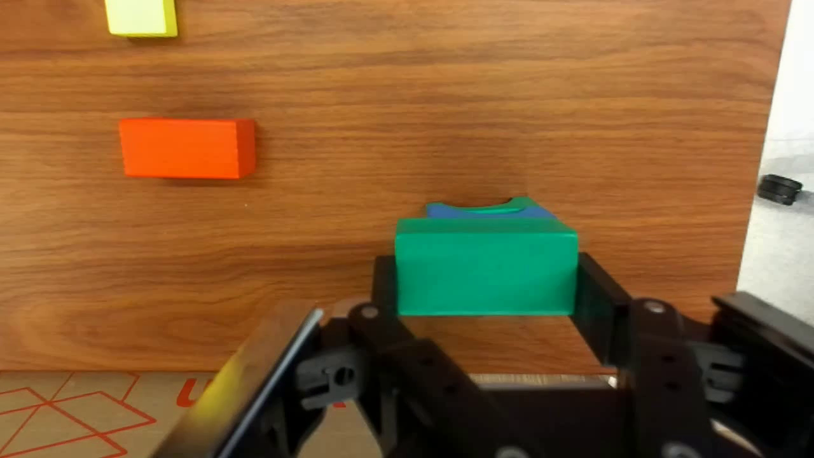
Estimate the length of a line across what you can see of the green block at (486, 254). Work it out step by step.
Real span ≈ 3.4 cm
Edges: (486, 219), (486, 315)
Span in pixels = 315 - 219 = 96 px
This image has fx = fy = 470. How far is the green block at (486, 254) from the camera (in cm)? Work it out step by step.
Depth = focal length · real span / span in pixels = 470 · 3.4 / 96 = 16.6 cm
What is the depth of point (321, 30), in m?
0.252
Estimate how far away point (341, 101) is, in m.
0.263
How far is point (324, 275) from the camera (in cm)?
29.2
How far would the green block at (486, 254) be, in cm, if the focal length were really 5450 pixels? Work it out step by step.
Depth = focal length · real span / span in pixels = 5450 · 3.4 / 96 = 193.0 cm
